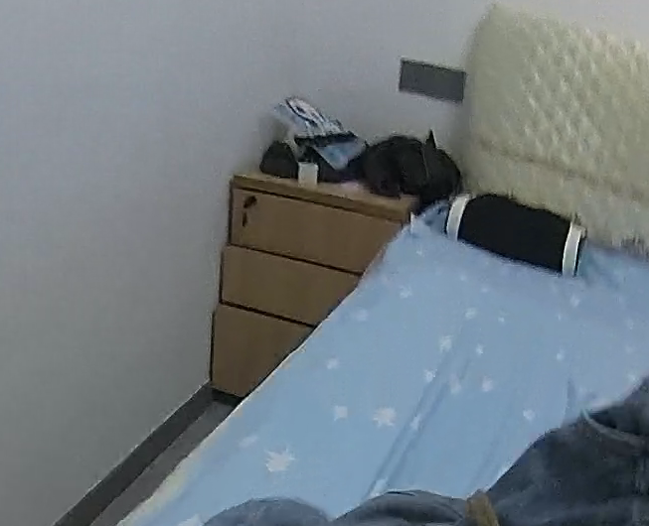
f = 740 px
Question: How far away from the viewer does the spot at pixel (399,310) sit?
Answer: Around 1.17 m.

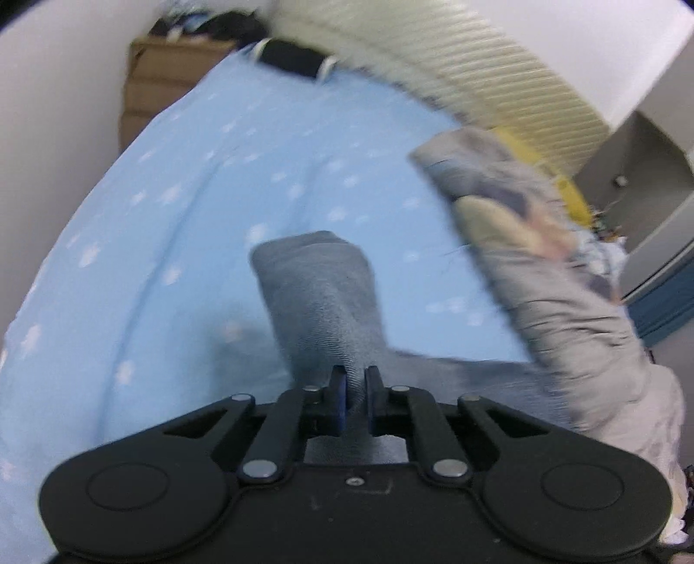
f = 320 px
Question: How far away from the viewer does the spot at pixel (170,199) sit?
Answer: Around 0.43 m.

